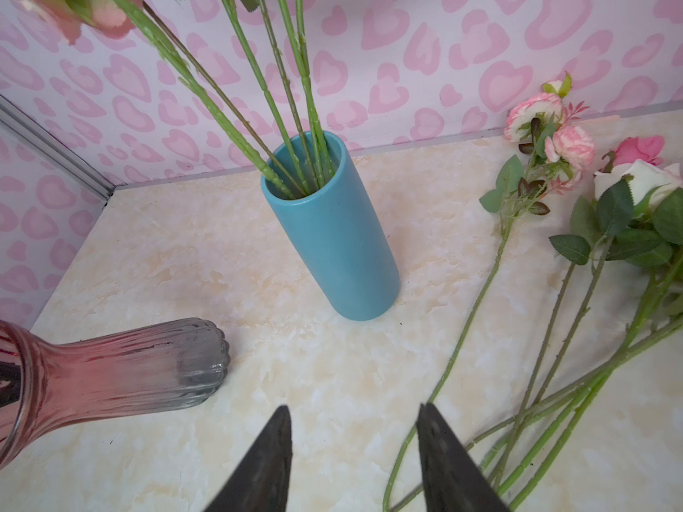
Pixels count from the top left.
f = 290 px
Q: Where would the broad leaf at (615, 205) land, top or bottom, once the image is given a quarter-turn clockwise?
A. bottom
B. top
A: A. bottom
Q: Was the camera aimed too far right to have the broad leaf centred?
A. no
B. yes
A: A. no
